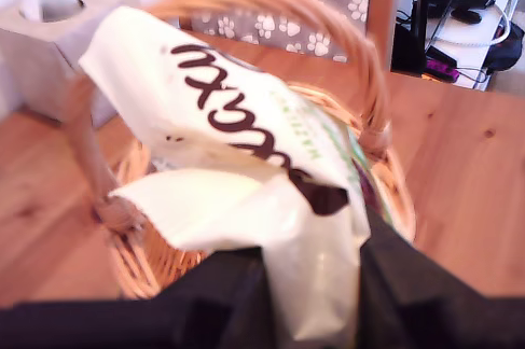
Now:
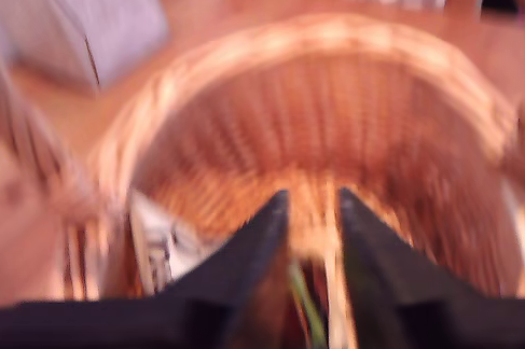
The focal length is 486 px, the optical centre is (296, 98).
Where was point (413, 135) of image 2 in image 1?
hidden
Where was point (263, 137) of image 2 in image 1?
hidden
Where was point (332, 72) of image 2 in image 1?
hidden
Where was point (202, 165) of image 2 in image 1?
hidden
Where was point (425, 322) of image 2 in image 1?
on the gripper
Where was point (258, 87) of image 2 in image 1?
hidden
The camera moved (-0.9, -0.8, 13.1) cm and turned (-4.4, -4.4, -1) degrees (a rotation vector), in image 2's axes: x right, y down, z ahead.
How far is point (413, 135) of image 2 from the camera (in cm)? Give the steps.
Match in image 1: hidden, so can't triangulate
Depth ≈ 24.9 cm
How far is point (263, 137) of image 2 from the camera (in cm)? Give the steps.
Match in image 1: hidden, so can't triangulate
Depth ≈ 28.7 cm
